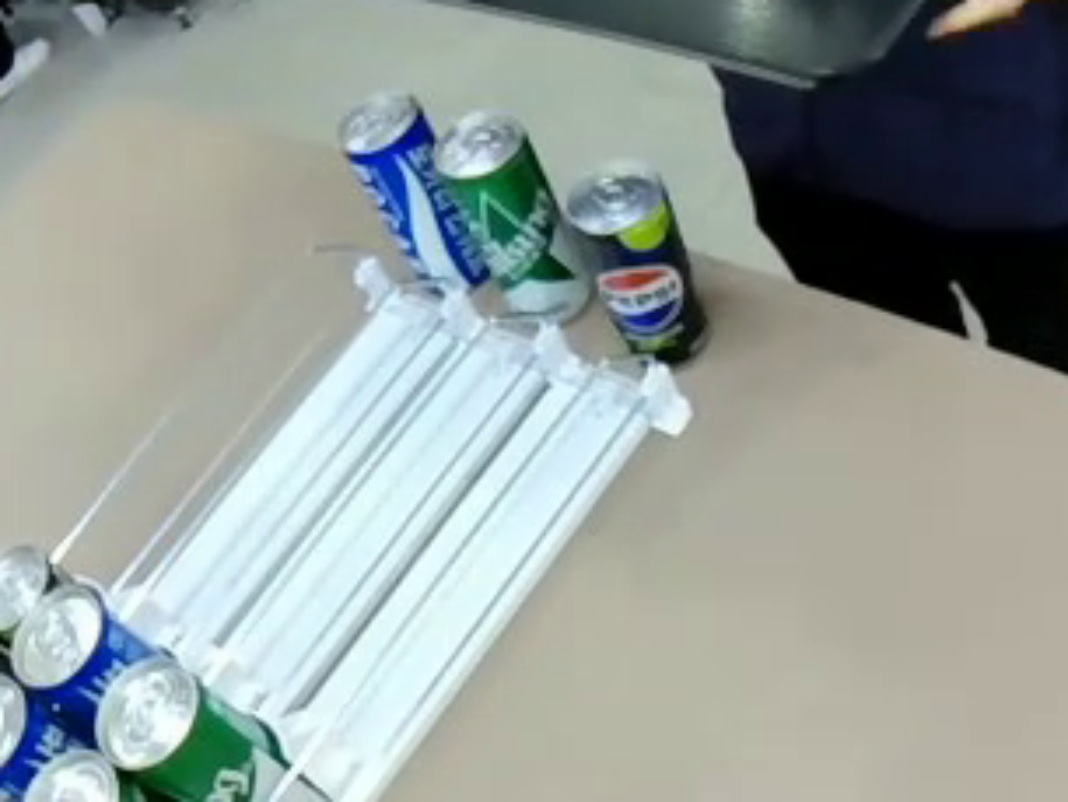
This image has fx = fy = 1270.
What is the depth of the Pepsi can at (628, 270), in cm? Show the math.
Physical size ≈ 4.7 cm
Edges: (599, 282), (683, 248)
Size in pixels = √((683 - 599)² + (282 - 248)²) = 91 px
Distance = focal length × physical size / size in pixels = 1270 × 4.7 / 91 = 65.6 cm
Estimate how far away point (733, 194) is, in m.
1.982
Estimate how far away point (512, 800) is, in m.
0.602
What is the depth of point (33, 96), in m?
2.967
